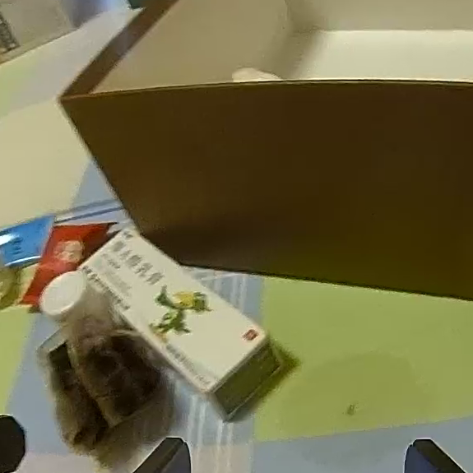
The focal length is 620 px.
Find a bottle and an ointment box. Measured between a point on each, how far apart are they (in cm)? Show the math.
Bottle: pixel (63, 299), depth: about 28.4 cm
Ointment box: pixel (191, 328), depth: about 27.8 cm
Gap in the image plane: about 6.6 cm
Depth gap = 28.4 - 27.8 = 0.6 cm
Straight-line distance = sqrt(gap in the image plane^2 + depth gap^2) = sqrt(6.6^2 + 0.6^2) = 6.6 cm
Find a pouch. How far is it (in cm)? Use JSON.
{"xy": [108, 386], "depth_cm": 25.1}
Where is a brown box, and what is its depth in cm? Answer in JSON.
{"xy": [462, 205], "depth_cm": 23.0}
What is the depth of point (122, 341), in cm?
27.9
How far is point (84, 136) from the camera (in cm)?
27.3
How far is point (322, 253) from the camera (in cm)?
28.9
